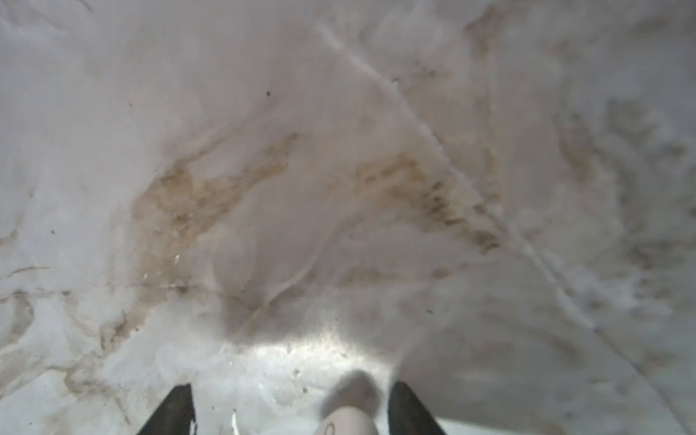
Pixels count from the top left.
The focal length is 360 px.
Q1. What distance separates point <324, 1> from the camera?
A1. approx. 7.7 centimeters

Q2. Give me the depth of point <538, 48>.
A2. approx. 7.6 centimeters

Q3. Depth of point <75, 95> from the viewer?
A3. approx. 9.0 centimeters

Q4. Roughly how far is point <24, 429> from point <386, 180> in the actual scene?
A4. approx. 17.9 centimeters

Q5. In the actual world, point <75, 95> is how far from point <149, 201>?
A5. approx. 3.6 centimeters

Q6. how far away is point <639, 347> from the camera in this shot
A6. approx. 9.1 centimeters

